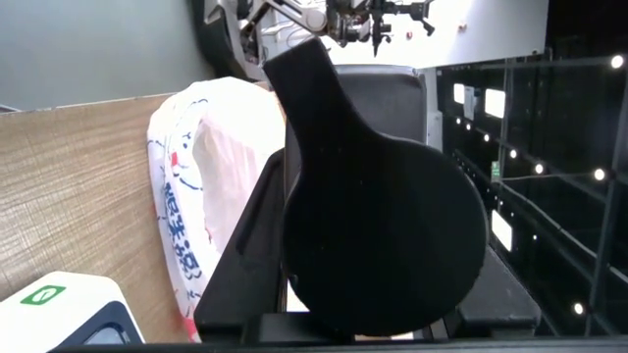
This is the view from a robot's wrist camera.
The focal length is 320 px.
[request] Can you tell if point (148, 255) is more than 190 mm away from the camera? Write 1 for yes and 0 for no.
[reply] 1
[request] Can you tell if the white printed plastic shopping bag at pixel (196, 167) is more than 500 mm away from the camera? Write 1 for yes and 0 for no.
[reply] 0
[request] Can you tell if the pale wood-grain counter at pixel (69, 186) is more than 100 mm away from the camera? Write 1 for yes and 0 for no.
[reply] 1
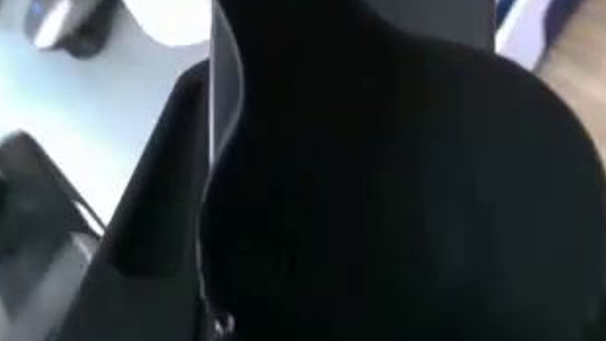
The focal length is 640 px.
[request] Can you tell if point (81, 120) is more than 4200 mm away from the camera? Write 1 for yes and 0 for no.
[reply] 0
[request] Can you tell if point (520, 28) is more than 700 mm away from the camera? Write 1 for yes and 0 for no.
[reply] 0
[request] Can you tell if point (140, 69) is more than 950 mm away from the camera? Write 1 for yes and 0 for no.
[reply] 1
